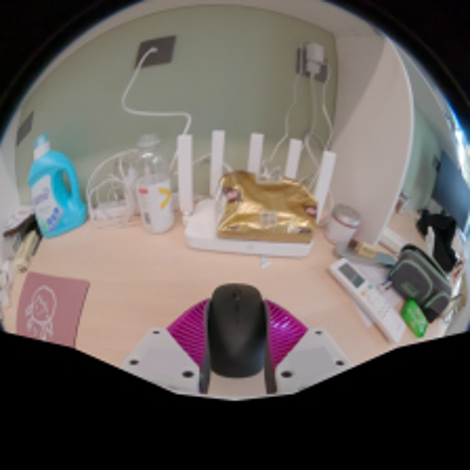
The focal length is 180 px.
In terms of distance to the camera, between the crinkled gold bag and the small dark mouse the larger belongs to the crinkled gold bag.
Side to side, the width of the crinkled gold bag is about 0.08 m.
